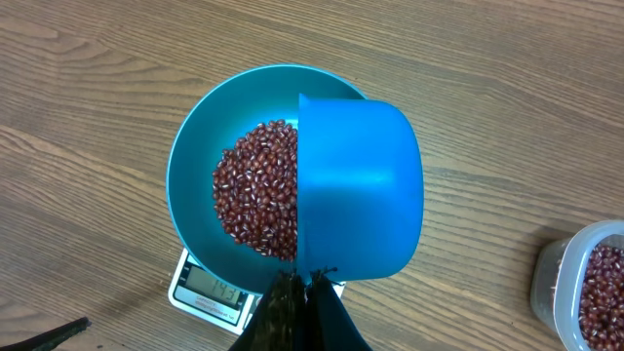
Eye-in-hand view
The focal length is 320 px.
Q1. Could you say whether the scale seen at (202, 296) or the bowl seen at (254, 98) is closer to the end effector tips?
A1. the bowl

